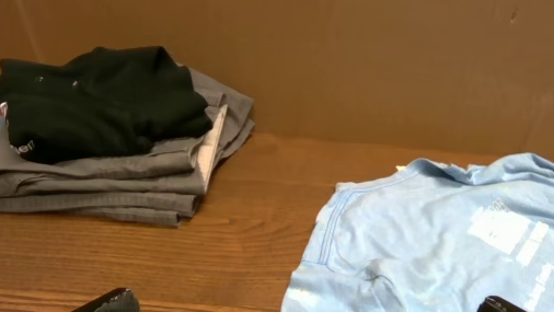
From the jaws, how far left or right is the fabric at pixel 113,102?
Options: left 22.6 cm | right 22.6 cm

left 22.6 cm

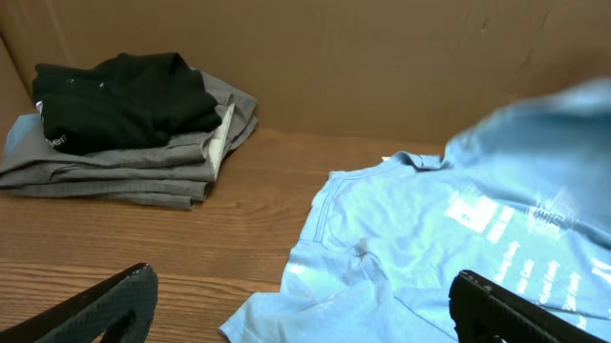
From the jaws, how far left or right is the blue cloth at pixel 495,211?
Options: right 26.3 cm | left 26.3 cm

right 26.3 cm

